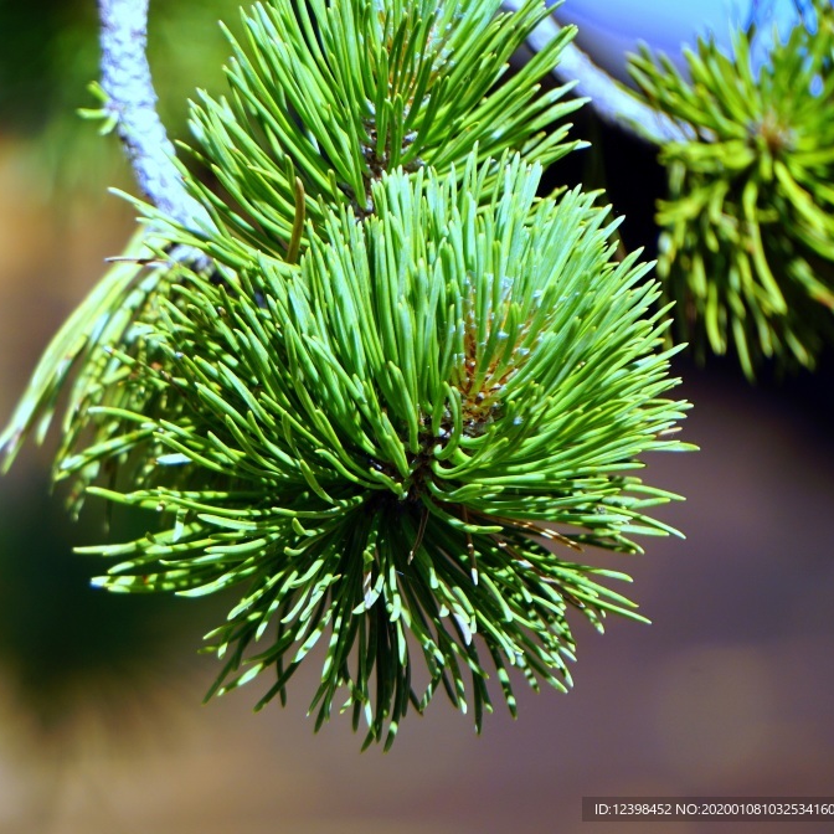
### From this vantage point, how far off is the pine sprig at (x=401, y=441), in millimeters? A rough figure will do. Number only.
237

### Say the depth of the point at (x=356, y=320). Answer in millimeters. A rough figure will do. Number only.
230

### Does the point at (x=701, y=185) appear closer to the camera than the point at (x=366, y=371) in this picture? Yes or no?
no

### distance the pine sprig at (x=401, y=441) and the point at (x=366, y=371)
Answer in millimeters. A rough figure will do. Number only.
14

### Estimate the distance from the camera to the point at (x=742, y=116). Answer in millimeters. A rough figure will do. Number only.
289

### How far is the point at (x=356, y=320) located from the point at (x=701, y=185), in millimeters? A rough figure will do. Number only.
102

